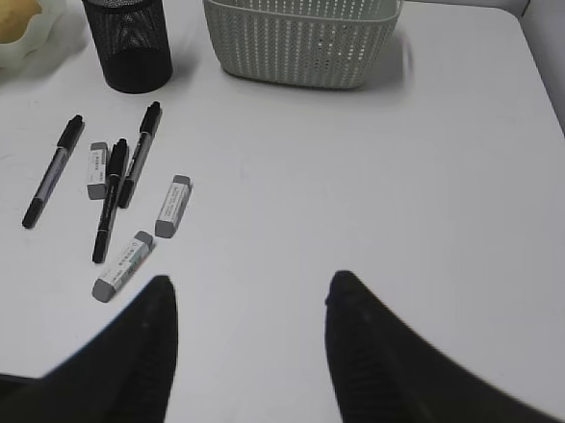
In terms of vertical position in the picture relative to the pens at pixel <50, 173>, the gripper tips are further down.
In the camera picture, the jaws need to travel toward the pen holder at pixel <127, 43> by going up.
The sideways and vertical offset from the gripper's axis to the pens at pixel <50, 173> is 18 cm left and 7 cm down.
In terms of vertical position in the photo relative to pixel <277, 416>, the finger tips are further up.
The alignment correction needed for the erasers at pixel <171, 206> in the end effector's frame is 6 cm left and 9 cm down.
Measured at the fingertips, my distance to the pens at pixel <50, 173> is 36 cm.
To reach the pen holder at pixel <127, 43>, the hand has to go left.
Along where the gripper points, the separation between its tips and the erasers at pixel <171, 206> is 27 cm.
